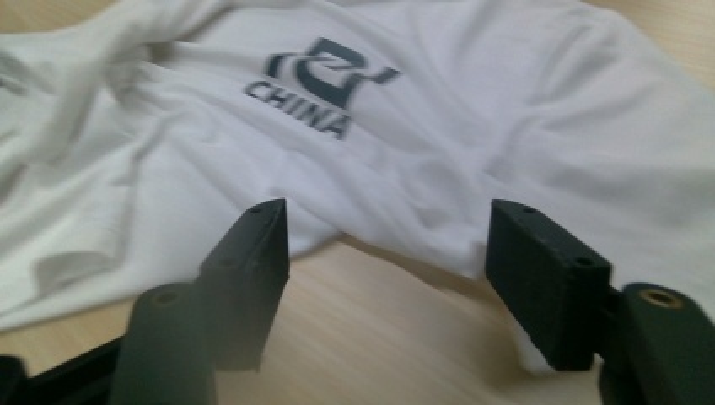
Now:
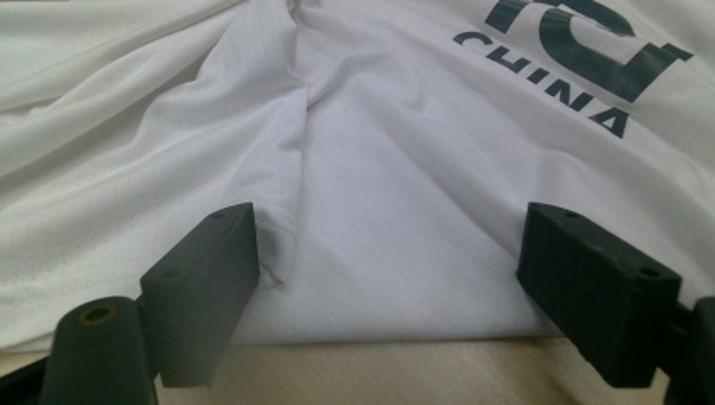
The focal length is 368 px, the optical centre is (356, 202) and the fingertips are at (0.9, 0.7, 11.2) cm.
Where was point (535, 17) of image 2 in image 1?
[289, 65]
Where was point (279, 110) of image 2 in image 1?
[113, 161]
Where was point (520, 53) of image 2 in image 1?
[291, 90]
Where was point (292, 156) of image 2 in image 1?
[121, 189]
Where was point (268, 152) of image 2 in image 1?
[102, 189]
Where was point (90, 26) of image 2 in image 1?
out of view
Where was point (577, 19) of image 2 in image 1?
[313, 63]
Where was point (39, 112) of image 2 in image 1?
out of view
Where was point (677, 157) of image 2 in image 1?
[371, 143]
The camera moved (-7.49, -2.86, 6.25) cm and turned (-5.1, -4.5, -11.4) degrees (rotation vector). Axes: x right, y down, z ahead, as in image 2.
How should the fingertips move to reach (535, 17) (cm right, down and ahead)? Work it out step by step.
Same point in image 1: (289, 65)
Lens distortion: small
With the camera's turn undone = (289, 65) rotated by (5.1, 4.5, 11.4) degrees = (349, 20)
Disparity in x = 349 - 535 = -186 px
Pixels from centre = 349 - 356 = -7 px
Depth = (focal length * move right - pixels from centre * move ahead) / disparity = (368 * (-7.49) - (-7) * 6.25) / (-186) = (-2756.32 - (-43.75)) / (-186) = -2712.57 / (-186) = 14.6 cm
Right of the camera = (x - centre x) * depth / focal length = (535 - 356) * 14.6 / 368 = 7.1 cm
Down from the camera = (y - centre y) * depth / focal length = (17 - 202) * 14.6 / 368 = -7.3 cm
From the fingertips = (right, down, depth) - fingertips = (7.1, -7.3, 14.6) - (0.9, 0.7, 11.2) = (6.2, -8.0, 3.4) cm
Between the fingers? no
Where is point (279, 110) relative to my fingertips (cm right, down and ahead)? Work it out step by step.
Same point in image 1: (113, 161)
Lens distortion: small
With the camera's turn undone = (113, 161) rotated by (5.1, 4.5, 11.4) degrees = (164, 87)
Disparity in x = 164 - 279 = -115 px
Pixels from centre = 164 - 356 = -192 px
Depth = (focal length * move right - pixels from centre * move ahead) / disparity = (368 * (-7.49) - (-192) * 6.25) / (-115) = (-2756.32 - (-1200)) / (-115) = -1556.32 / (-115) = 13.5 cm
Right of the camera = (x - centre x) * depth / focal length = (279 - 356) * 13.5 / 368 = -2.8 cm
Down from the camera = (y - centre y) * depth / focal length = (110 - 202) * 13.5 / 368 = -3.4 cm
From the fingertips = (right, down, depth) - fingertips = (-2.8, -3.4, 13.5) - (0.9, 0.7, 11.2) = (-3.7, -4.1, 2.3) cm
Between the fingers? no
